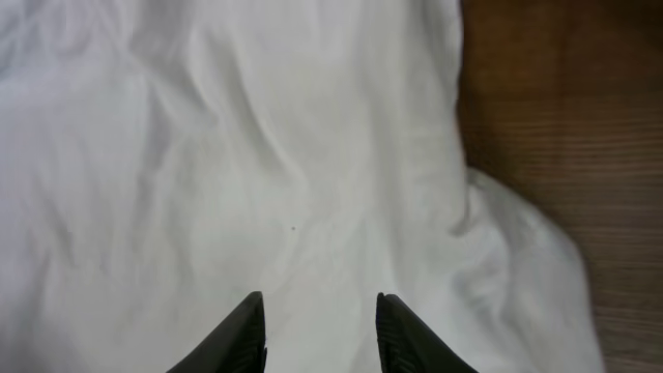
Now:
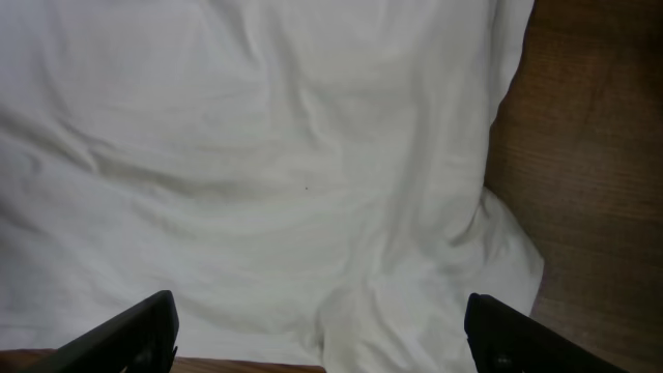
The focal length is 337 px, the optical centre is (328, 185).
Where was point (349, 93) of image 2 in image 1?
[299, 111]
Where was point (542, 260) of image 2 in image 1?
[576, 252]
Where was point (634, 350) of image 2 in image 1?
out of view
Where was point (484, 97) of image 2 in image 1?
[438, 80]
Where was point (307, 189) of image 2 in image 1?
[277, 221]
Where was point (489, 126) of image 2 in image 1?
[454, 108]
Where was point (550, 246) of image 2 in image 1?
[579, 231]
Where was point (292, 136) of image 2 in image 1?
[252, 168]
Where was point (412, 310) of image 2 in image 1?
hidden
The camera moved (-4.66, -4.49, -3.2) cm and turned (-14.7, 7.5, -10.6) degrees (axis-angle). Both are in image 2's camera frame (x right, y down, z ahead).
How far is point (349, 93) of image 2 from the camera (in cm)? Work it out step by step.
Same point in image 1: (299, 111)
Lens distortion: small
Without the rotation = (299, 111) rotated by (14.7, -7.5, 10.6) degrees = (273, 1)
Disparity in y = 1 - 93 = -92 px
Pixels from centre = 1 - 185 = -184 px
Depth = (focal length * move down - pixels from centre * move ahead) / disparity = (337 * (-4.49) - (-184) * (-3.2)) / (-92) = (-1513.13 - 588.8) / (-92) = -2101.93 / (-92) = 22.8 cm
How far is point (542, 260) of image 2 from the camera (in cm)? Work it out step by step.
Same point in image 1: (576, 252)
Lens distortion: small
Without the rotation = (576, 252) rotated by (14.7, -7.5, 10.6) degrees = (501, 199)
Disparity in y = 199 - 260 = -61 px
Pixels from centre = 199 - 185 = 14 px
Depth = (focal length * move down - pixels from centre * move ahead) / disparity = (337 * (-4.49) - 14 * (-3.2)) / (-61) = (-1513.13 - (-44.8)) / (-61) = -1468.33 / (-61) = 24.1 cm
